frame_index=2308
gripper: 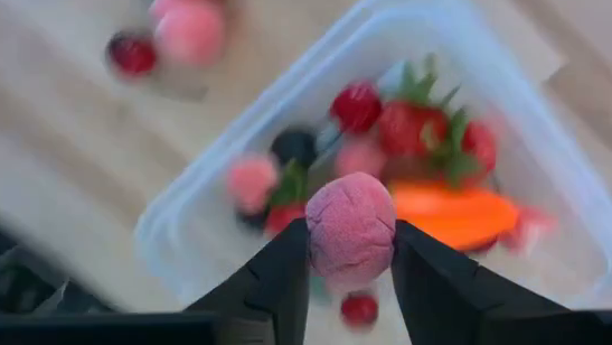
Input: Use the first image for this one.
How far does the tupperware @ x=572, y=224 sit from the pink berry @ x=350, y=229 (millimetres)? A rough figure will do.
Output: approximately 178 mm
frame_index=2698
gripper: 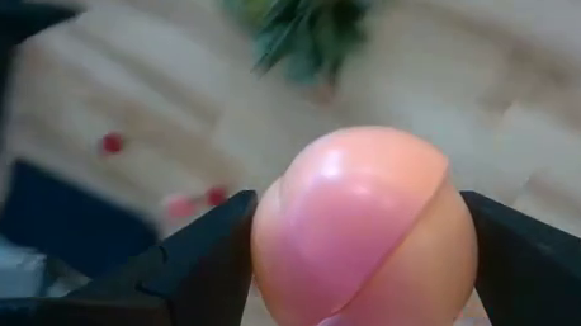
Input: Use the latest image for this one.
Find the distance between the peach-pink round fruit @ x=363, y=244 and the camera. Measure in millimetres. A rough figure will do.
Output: approximately 82 mm
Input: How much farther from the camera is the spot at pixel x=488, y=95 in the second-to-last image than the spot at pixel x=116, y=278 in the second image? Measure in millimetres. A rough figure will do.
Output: 119 mm
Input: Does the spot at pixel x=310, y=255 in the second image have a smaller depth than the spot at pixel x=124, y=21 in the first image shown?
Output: yep
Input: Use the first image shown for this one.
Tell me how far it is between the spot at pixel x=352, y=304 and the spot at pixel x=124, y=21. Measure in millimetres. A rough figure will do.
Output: approximately 210 mm
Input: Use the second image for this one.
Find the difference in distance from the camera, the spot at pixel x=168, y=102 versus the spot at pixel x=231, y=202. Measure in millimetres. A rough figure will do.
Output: approximately 360 mm
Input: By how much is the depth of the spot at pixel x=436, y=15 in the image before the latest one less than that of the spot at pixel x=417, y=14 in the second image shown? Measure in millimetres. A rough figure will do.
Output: 162 mm
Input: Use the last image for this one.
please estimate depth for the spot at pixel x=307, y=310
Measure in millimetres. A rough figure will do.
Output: approximately 86 mm
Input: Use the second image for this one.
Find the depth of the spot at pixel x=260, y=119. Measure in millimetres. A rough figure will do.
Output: approximately 420 mm
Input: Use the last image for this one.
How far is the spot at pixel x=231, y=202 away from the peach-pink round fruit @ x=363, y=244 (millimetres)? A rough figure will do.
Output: approximately 34 mm
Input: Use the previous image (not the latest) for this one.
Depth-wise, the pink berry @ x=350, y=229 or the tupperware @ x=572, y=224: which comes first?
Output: the pink berry
